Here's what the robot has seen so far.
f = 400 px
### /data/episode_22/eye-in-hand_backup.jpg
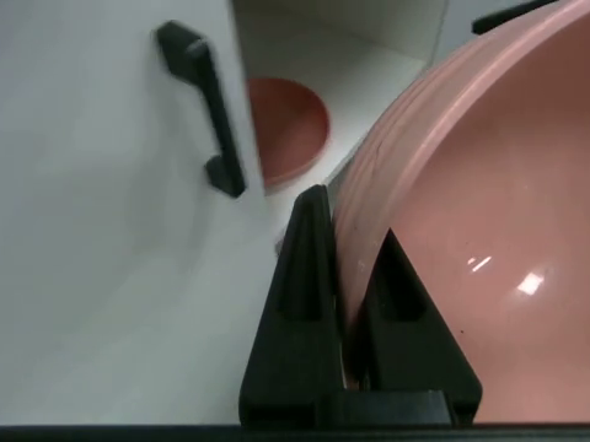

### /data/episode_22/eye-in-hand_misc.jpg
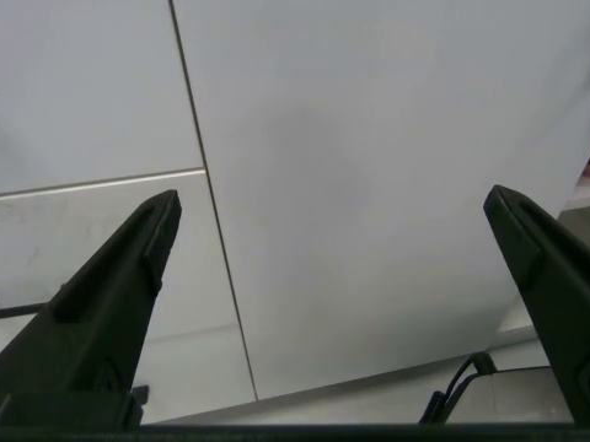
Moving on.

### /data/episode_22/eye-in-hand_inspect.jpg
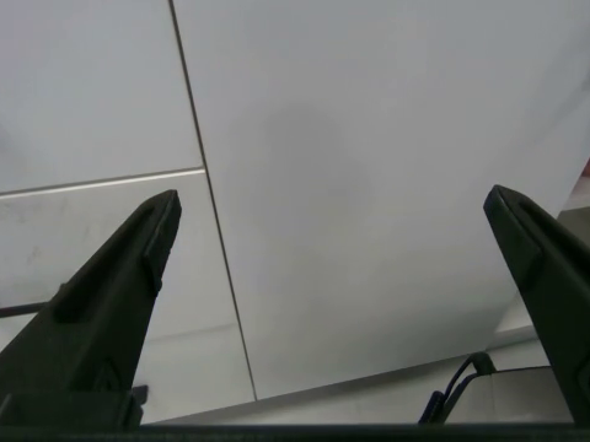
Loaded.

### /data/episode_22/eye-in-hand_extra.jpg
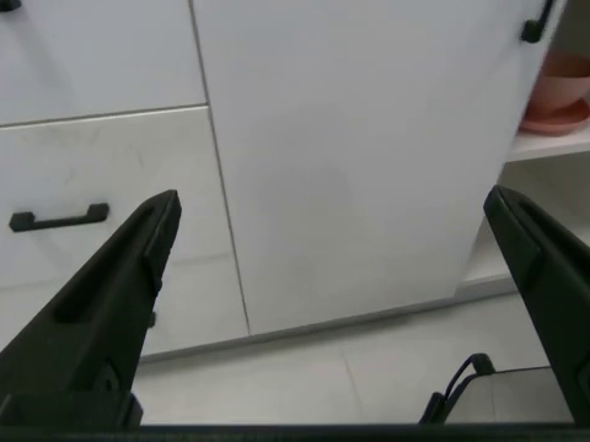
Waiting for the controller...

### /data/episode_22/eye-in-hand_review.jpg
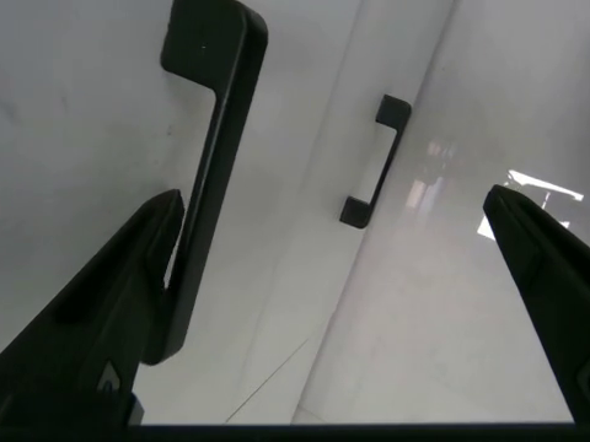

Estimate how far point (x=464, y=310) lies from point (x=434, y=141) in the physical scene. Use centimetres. 21.3 cm.
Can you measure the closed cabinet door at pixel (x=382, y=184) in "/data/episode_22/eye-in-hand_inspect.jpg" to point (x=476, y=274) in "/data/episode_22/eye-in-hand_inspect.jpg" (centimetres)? 20.8 cm.
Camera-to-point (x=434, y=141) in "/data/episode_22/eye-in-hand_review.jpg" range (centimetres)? 48.0 cm.
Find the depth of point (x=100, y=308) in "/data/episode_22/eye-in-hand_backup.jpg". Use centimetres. 19.4 cm.
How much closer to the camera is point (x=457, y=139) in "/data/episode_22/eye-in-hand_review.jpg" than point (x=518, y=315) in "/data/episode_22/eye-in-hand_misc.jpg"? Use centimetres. 18.9 cm.
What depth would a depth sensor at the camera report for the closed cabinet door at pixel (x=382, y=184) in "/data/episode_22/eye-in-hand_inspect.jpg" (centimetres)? 35.4 cm.
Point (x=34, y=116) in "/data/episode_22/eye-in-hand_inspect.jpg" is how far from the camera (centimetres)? 27.0 cm.
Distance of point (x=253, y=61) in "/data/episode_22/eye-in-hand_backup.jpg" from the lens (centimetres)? 57.9 cm.
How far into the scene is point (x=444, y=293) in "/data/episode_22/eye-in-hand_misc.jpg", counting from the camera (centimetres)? 48.8 cm.
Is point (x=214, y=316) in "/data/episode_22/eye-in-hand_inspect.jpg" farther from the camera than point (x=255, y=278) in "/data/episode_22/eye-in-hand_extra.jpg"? No.
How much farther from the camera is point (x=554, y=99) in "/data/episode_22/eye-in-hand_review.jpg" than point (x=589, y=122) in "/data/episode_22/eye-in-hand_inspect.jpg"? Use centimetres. 8.4 cm.
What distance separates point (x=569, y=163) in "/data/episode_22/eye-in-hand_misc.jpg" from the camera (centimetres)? 38.4 cm.
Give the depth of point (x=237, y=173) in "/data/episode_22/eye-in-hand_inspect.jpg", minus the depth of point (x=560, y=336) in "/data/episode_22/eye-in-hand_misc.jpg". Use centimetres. 22.9 cm.
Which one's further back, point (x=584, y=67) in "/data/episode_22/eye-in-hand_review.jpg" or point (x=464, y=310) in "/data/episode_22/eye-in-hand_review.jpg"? Point (x=464, y=310) in "/data/episode_22/eye-in-hand_review.jpg".
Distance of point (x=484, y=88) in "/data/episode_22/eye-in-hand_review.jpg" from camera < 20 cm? No.
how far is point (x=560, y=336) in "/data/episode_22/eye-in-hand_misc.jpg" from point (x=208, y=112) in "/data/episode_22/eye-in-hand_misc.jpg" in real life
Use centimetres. 25.0 cm.
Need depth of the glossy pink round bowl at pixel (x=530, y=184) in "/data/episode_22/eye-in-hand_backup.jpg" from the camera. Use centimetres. 15.3 cm.
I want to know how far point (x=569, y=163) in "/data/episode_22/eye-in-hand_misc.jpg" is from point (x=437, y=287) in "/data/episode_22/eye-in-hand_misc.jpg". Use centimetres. 19.0 cm.
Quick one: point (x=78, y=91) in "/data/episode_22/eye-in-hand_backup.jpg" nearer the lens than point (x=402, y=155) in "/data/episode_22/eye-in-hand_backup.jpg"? No.
